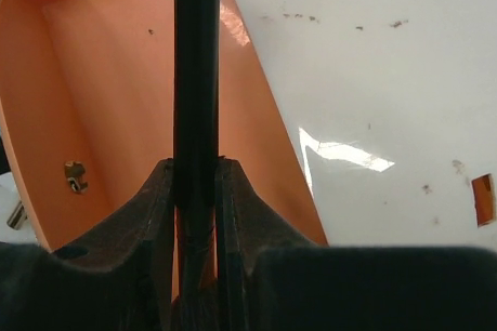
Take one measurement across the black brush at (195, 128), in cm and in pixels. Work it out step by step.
True size ≈ 1.2 cm
Opposite edges: (174, 128), (216, 128)
Size in pixels = 216 − 174 = 42 px
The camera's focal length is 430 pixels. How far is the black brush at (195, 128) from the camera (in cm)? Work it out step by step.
Distance from the camera = focal length × true size / size in pixels = 430 × 1.2 / 42 = 12.3 cm
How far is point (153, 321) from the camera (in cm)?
7.3
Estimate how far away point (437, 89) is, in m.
0.137
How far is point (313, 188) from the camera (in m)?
0.139
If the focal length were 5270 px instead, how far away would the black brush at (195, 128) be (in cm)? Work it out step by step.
Distance from the camera = focal length × true size / size in pixels = 5270 × 1.2 / 42 = 150.6 cm
